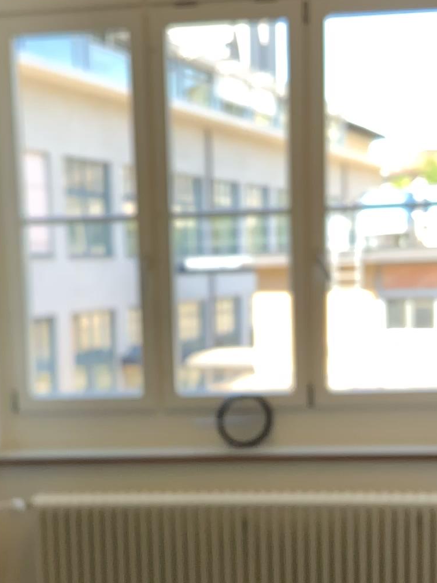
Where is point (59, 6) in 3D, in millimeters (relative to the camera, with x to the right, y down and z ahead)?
(-633, -1130, 3833)

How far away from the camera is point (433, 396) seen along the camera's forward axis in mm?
3838

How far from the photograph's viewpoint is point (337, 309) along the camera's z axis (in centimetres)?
383

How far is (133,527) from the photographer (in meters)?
3.56

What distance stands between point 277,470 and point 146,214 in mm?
1148

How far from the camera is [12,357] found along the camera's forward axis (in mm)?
3868

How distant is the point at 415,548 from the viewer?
3581mm

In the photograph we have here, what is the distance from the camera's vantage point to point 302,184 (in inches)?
149

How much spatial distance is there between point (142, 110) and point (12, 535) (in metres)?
1.75

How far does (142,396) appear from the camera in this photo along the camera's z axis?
3.88 meters

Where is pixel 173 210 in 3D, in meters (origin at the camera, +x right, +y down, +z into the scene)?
(-0.18, -0.32, 3.83)

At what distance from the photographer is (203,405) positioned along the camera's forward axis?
3.88 m

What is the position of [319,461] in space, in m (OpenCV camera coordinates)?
(0.40, 0.67, 3.69)

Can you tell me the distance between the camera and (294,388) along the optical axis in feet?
12.6
